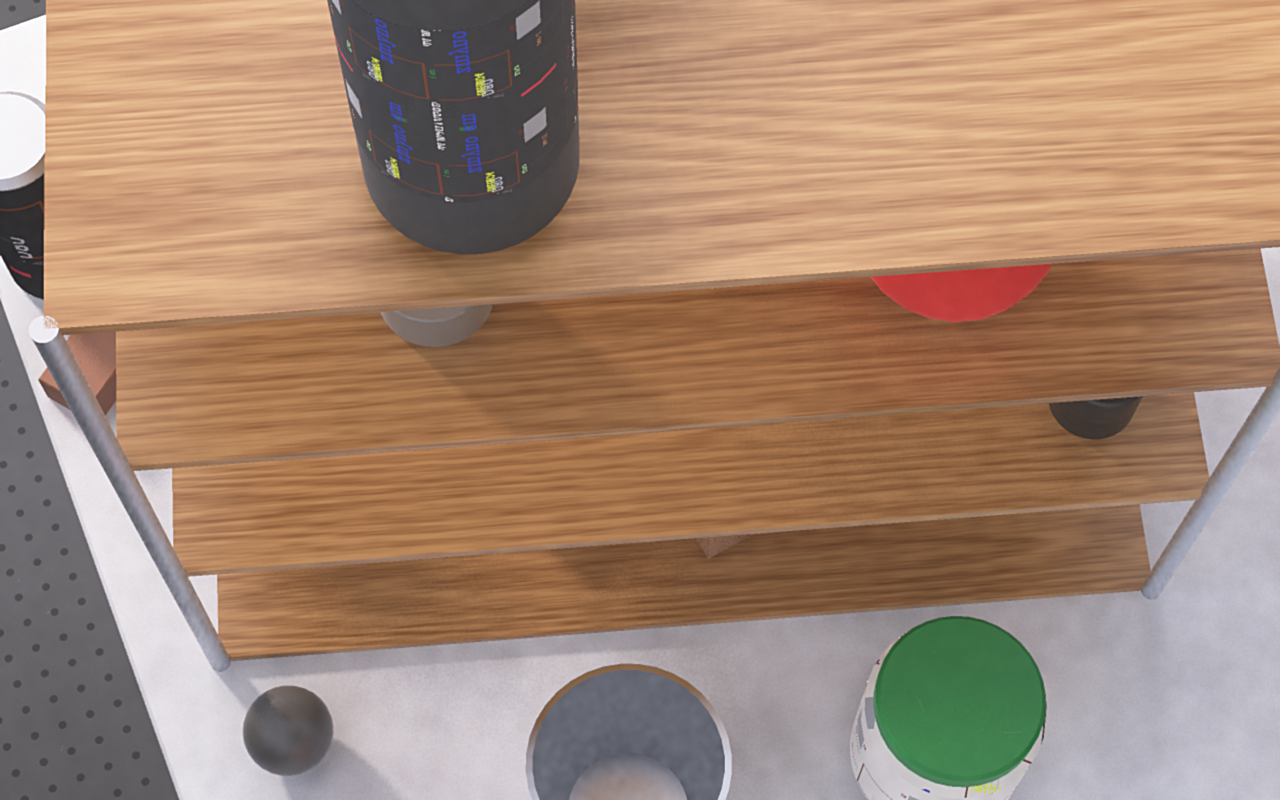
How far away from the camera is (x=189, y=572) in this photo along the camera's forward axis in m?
1.095

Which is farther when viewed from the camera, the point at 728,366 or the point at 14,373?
the point at 14,373

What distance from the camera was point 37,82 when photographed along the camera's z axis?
4.408ft

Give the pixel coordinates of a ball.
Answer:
(287, 730)

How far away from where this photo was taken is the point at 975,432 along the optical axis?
3.682 ft

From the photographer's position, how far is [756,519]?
1106 millimetres

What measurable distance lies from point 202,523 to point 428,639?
0.530 feet

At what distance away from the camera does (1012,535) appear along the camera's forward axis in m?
1.245

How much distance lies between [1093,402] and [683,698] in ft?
0.739

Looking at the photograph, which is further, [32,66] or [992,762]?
[32,66]

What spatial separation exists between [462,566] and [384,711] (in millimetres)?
81

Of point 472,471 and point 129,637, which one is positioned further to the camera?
point 129,637

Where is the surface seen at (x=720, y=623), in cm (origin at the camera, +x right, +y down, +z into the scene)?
(4.0, 11.0, 123.3)

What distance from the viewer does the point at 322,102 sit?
88.2cm

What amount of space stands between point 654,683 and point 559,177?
1.152 feet

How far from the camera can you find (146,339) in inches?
39.04

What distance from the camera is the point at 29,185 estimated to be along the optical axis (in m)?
1.178

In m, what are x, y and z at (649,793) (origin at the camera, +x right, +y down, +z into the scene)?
(0.005, 0.188, 1.197)
